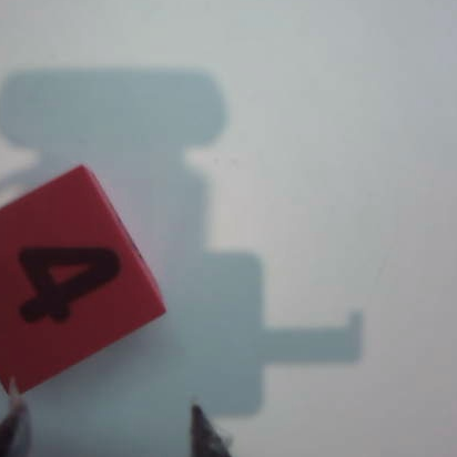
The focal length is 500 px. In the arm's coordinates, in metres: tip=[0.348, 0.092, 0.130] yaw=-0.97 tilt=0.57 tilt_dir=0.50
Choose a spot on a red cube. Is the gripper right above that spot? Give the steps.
Red cube: pixel (47, 278)
Going straight down, the gripper lands at: (116, 351)
Error right in the image ≈ -0.020 m
Error up in the image ≈ 0.021 m
Image right, in the arm's axes = (cos(yaw), sin(yaw)) = (cos(-0.97), sin(-0.97)) = (0.565, -0.825)
Image up, in the arm's axes = (-sin(yaw), cos(yaw)) = (0.825, 0.565)
Move = error right × image right + error up × image up = -0.020 × (0.565, -0.825) + 0.021 × (0.825, 0.565) = (0.006, 0.028) m
Goal = tip + move = (0.348, 0.092) + (0.006, 0.028) = (0.354, 0.120) m
Distance to move = √(0.006² + 0.028²) = 0.029 m
Lined up (within 0.02 m)? 0.029 ≥ 0.02, so no
